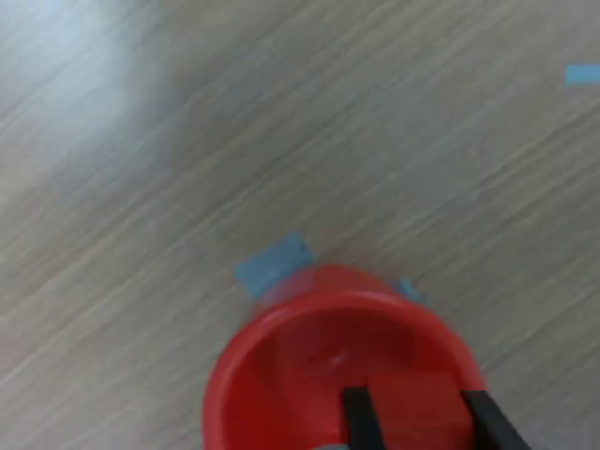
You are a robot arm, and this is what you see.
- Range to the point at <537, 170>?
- roughly 25.2 cm
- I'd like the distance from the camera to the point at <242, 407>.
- roughly 21.7 cm
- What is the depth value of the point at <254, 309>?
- roughly 25.0 cm
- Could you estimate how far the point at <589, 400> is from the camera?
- roughly 27.1 cm
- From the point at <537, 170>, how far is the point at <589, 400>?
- roughly 11.3 cm
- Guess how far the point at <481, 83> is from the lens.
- roughly 24.6 cm
